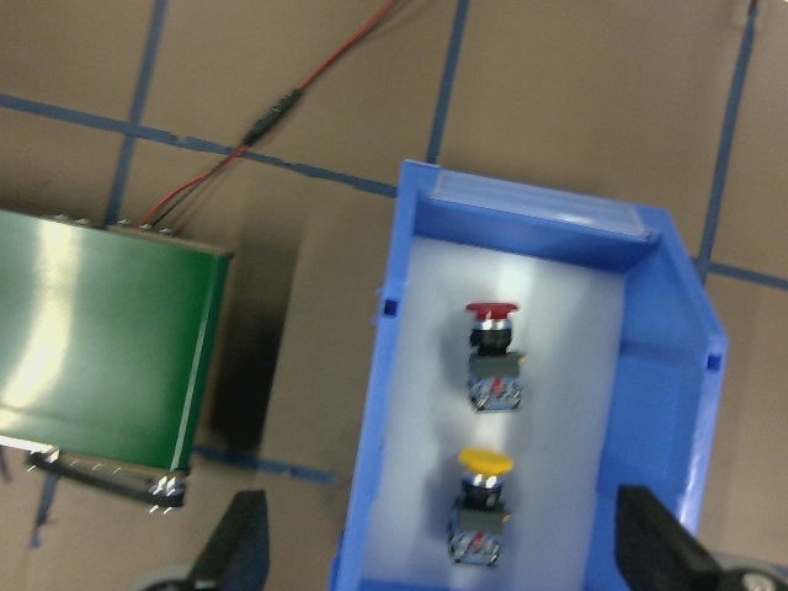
### What is the depth gap between the gripper fingertips and the white foam seen at (568, 320), along the approach direction only in m?
0.279 m

### Find the gripper displacement, left-right and up-down in the camera view, that aligns it with the white foam seen at (568, 320). Measure in m.
right 0.118 m / up 0.008 m

